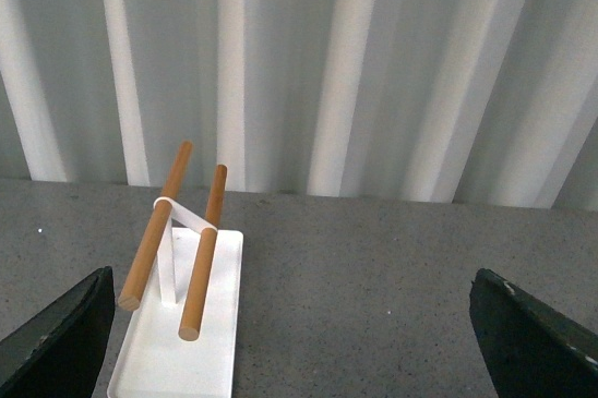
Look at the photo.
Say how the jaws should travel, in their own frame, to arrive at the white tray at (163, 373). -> 8.8cm left, 27.6cm down and 18.9cm forward
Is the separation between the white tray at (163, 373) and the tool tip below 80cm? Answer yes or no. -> Yes
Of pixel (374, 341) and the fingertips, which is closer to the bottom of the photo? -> Pixel (374, 341)
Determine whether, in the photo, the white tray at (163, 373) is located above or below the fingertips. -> Below
